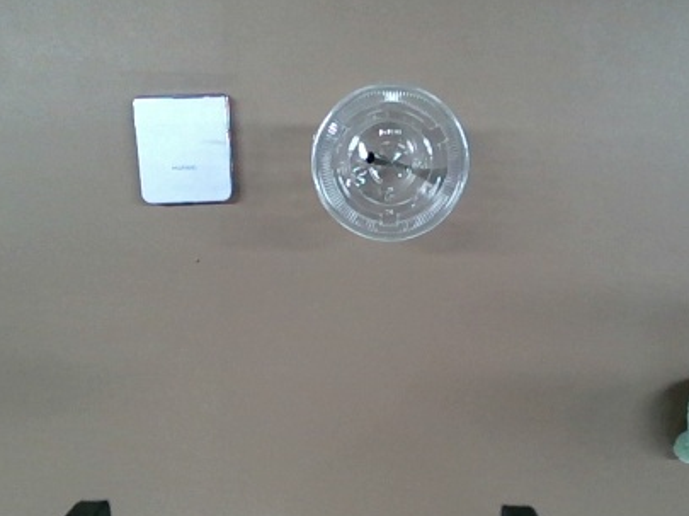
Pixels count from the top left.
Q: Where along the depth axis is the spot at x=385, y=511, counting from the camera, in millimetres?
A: 609 millimetres
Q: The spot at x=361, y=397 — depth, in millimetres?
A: 590 millimetres
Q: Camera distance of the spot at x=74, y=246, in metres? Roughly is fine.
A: 0.57 metres
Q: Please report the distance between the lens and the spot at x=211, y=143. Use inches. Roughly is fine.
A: 22 inches
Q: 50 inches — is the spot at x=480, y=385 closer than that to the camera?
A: Yes
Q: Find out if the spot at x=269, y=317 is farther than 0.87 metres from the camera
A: No
